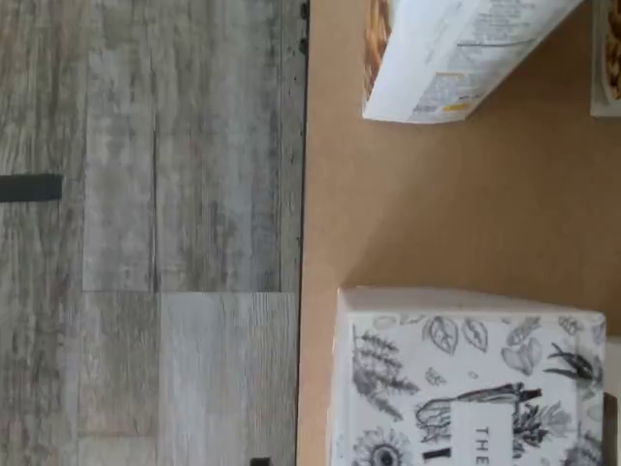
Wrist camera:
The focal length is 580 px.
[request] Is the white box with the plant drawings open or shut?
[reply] Shut
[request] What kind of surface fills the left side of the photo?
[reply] It is a grey, weathered-looking wood plank floor.
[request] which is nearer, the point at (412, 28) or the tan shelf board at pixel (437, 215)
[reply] The point at (412, 28)
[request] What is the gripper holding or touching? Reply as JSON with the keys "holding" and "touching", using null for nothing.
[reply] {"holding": null, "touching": null}
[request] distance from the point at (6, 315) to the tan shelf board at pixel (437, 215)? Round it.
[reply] 0.29 meters
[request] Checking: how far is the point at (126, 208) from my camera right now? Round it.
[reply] 0.40 meters
